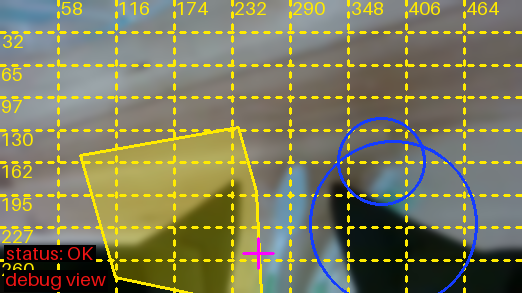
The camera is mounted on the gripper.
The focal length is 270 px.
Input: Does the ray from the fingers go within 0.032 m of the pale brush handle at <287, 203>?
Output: Yes.
